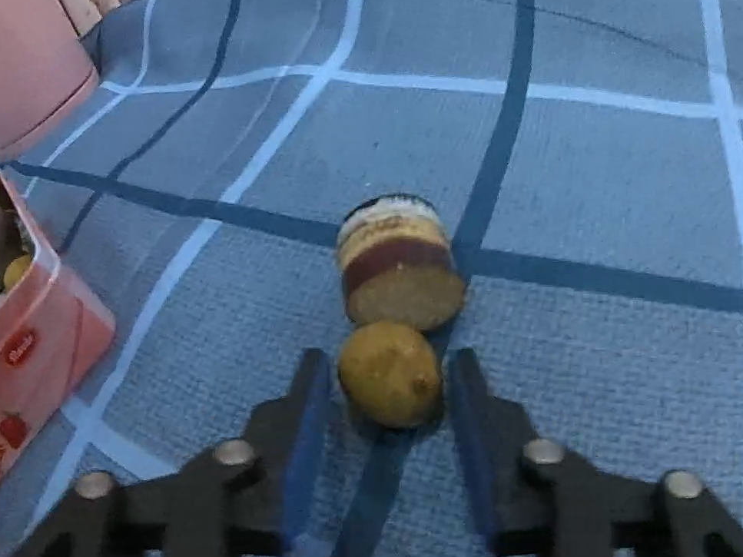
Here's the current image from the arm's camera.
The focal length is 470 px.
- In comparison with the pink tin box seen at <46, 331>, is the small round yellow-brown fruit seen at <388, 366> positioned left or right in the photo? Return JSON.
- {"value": "right"}
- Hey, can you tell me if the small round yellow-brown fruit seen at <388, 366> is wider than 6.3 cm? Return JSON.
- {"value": false}
